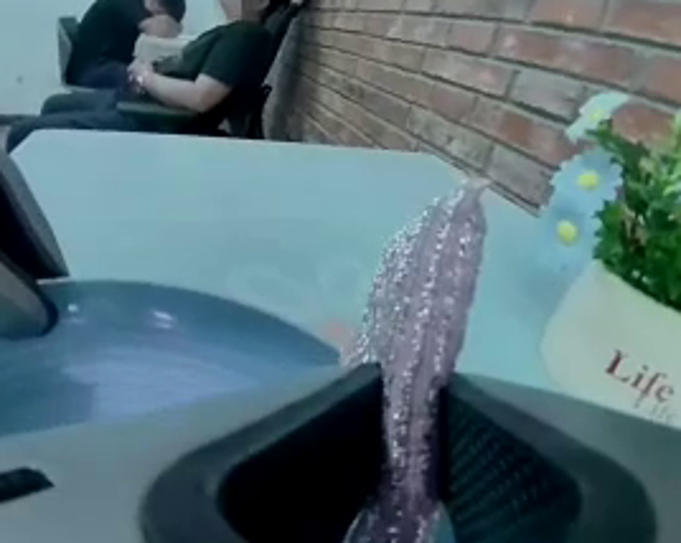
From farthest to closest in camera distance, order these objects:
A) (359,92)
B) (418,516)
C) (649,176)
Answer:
(359,92), (649,176), (418,516)

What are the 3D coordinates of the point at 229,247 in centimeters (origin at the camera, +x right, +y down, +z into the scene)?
(-8.3, -1.7, 28.9)

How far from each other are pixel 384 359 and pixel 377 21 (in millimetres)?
901

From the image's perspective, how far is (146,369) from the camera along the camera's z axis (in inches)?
6.84

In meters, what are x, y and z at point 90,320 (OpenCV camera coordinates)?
(-0.117, 0.027, 0.173)

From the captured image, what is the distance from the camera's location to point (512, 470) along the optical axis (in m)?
0.074

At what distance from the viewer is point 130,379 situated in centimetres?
16.8

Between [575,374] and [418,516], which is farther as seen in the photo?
[575,374]

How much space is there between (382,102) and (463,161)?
30.9 centimetres

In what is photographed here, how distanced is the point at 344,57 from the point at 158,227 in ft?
2.819

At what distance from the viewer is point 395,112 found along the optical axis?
2.432 ft

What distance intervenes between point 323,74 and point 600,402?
44.77 inches

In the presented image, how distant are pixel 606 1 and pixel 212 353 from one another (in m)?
0.517

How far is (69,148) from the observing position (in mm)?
377

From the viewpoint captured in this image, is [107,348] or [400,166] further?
[400,166]

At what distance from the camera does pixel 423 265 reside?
0.104m

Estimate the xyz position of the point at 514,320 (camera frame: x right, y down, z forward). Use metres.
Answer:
(0.123, 0.039, 0.262)

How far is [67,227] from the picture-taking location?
265 mm

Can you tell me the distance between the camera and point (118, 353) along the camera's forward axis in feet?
0.569

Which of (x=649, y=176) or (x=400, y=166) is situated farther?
(x=400, y=166)

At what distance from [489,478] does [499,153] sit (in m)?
0.510

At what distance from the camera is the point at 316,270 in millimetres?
283

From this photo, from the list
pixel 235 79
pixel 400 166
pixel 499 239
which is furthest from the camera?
pixel 235 79
